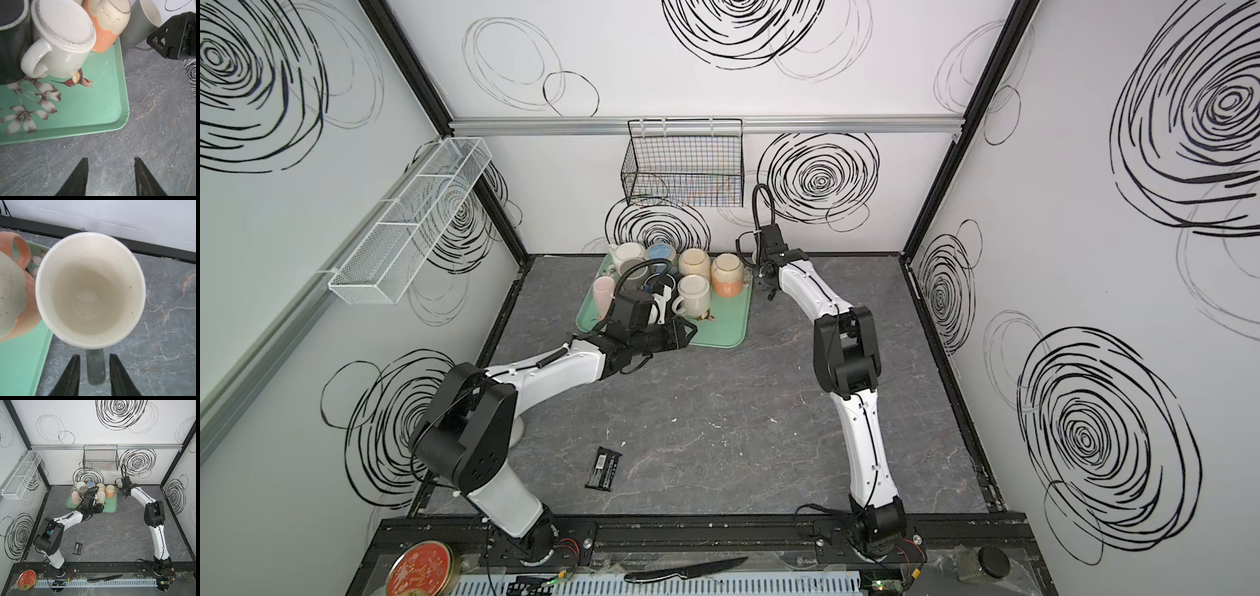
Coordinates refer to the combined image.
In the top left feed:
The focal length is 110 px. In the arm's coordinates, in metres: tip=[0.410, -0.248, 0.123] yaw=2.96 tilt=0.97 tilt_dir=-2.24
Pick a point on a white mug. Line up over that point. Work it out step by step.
White mug: at (64, 39)
Where the gripper would land: (73, 151)
Error right in the picture ~ -0.049 m
Error up in the picture ~ 0.124 m
Picture right, in the arm's axes = (cos(yaw), sin(yaw)) = (cos(2.96), sin(2.96)) = (-0.984, 0.181)
Picture up, in the arm's axes = (-sin(yaw), cos(yaw)) = (-0.181, -0.984)
Move = error right * picture right + error up * picture up = -0.049 * (-0.984, 0.181) + 0.124 * (-0.181, -0.984) = (0.026, -0.131) m
New position = tip + move = (0.410, -0.248) + (0.026, -0.131) = (0.436, -0.379) m
Length of the move = sqrt(0.026**2 + (-0.131)**2) = 0.134 m
Lined up before the move (within 0.02 m)? 0.134 >= 0.02, so no
